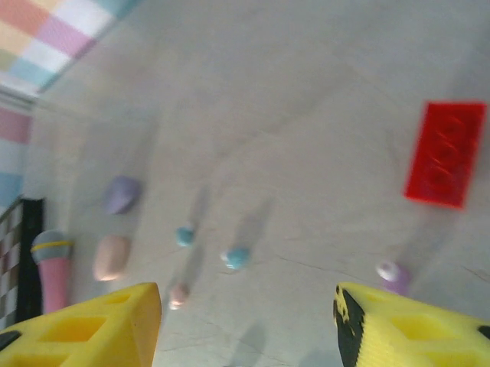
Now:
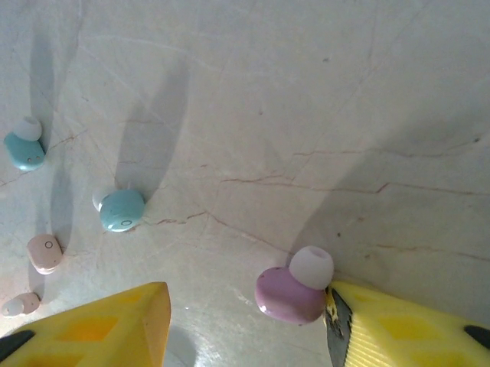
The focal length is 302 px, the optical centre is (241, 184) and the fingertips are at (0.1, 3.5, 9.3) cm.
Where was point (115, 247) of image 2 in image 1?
[224, 284]
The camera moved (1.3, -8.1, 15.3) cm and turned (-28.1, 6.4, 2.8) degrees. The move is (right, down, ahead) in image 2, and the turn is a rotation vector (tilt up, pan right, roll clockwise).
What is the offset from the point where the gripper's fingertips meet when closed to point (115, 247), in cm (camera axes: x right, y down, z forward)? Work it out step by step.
In image 1: (224, 284)
Lens distortion: small
With the camera's turn undone = (224, 284) rotated by (28.1, -6.4, -2.8) degrees = (192, 134)
Parallax in y = 134 - 247 = -113 px
Pixels from centre = 134 - 184 = -50 px
Depth = (focal length * move down - pixels from centre * move ahead) / parallax = (302 * (-8.1) - (-50) * 15.3) / (-113) = (-2446.2 - (-765)) / (-113) = -1681.2 / (-113) = 14.9 cm
Right of the camera = (x - centre x) * depth / focal length = (115 - 241) * 14.9 / 302 = -6.2 cm
Down from the camera = (y - centre y) * depth / focal length = (247 - 184) * 14.9 / 302 = 3.1 cm
Offset = (right, down, depth) - fingertips = (-6.2, 3.1, 14.9) - (0.1, 3.5, 9.3) = (-6.3, -0.4, 5.6) cm
Is that point where the fingertips would close? no
